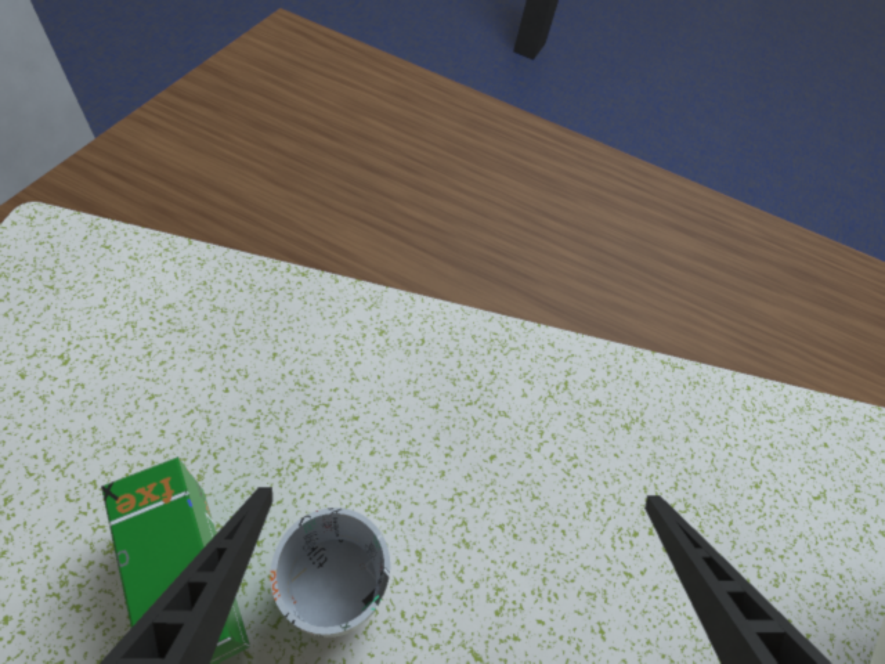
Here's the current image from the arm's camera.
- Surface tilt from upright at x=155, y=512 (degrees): 90 deg
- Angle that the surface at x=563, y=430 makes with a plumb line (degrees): 90 deg
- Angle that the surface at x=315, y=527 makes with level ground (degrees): 88 deg
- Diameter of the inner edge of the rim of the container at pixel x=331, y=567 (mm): 31mm
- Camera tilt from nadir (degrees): 33 deg
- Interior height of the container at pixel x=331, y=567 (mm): 30mm
